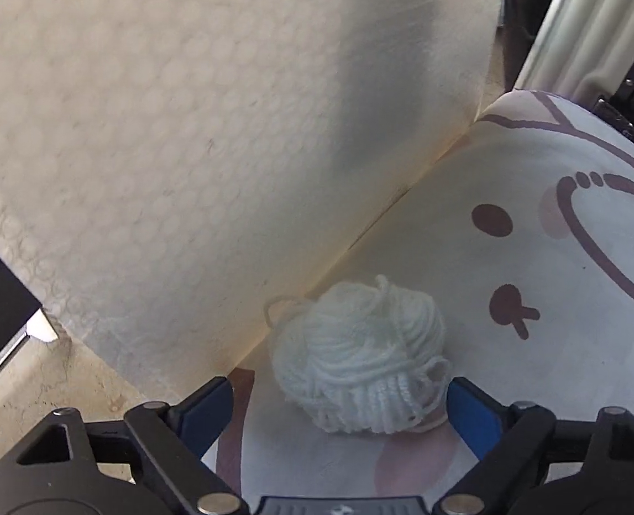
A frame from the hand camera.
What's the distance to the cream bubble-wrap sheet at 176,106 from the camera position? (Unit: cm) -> 10.0 centimetres or so.
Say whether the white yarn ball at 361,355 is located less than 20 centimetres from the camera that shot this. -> Yes
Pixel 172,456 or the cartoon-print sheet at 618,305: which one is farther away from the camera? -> Probably the cartoon-print sheet at 618,305.
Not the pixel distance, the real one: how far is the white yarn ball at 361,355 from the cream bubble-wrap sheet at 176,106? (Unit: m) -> I get 0.093 metres.
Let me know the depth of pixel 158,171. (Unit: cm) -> Somewhere near 10.7 centimetres.
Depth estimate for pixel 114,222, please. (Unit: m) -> Pixel 114,222 sits about 0.105 metres away.
